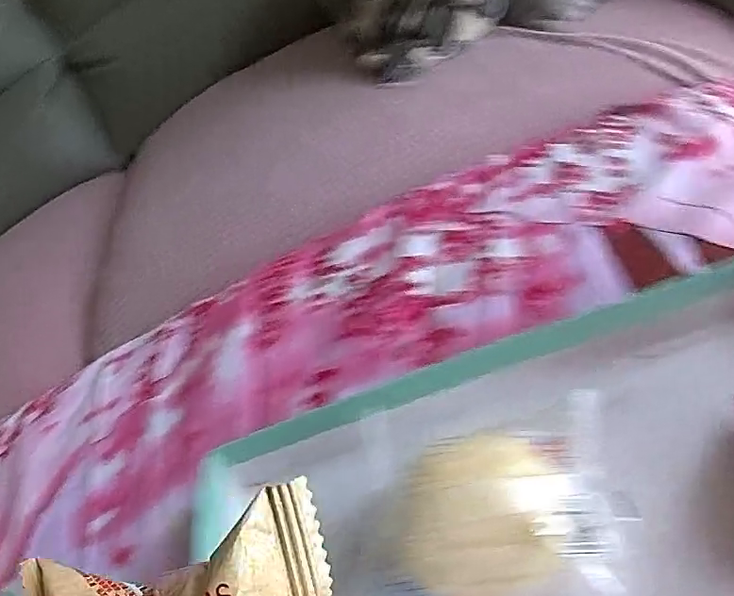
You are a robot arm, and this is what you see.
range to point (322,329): 12 inches.
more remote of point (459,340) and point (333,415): Point (459,340).
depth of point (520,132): 16 inches.
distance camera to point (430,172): 16 inches.
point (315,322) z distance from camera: 13 inches.
